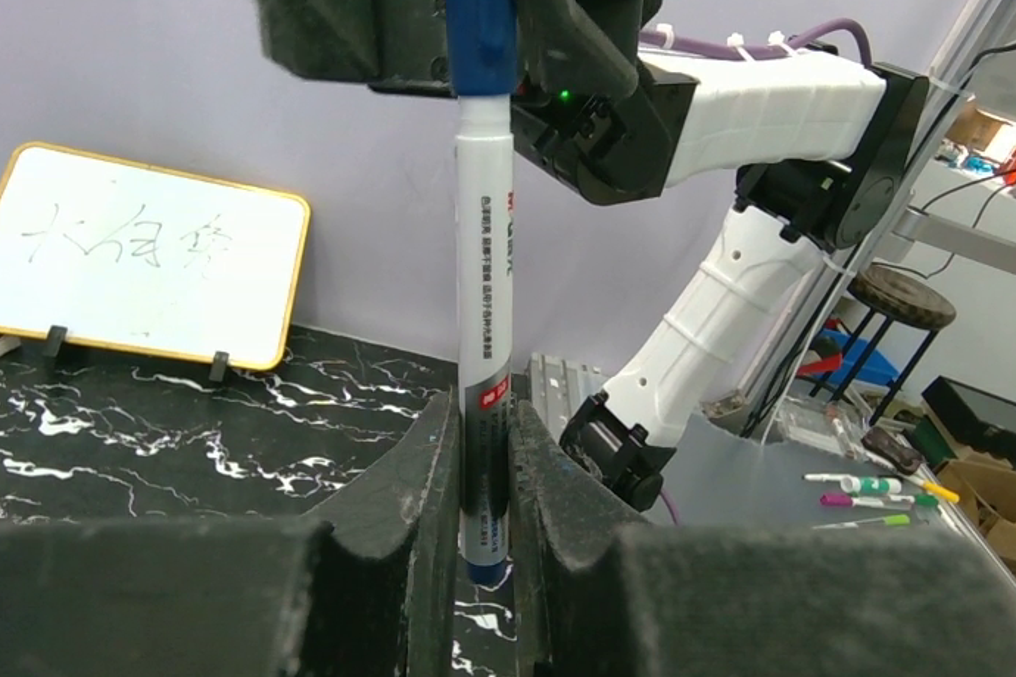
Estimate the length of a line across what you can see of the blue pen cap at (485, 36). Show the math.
Actual size: about 1.1 cm
Endpoints: (446, 38), (516, 36)
Size in pixels = sqrt((516 - 446)^2 + (38 - 36)^2) = 70 px
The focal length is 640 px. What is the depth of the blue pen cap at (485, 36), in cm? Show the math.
Distance from the camera = focal length * actual size / size in pixels = 640 * 1.1 / 70 = 10.1 cm
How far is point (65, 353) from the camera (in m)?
0.616
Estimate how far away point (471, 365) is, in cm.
12.2
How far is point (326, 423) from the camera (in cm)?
63.7
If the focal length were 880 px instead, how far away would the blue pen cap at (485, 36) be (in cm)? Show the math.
Distance from the camera = focal length * actual size / size in pixels = 880 * 1.1 / 70 = 13.8 cm
